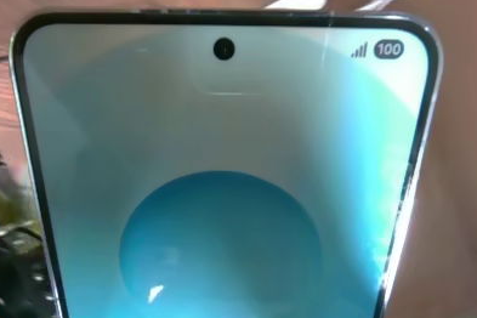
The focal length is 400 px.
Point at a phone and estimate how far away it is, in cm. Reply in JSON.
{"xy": [226, 125], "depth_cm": 6.9}
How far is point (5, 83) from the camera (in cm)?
36.4
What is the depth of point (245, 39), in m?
0.064
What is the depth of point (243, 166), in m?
0.072
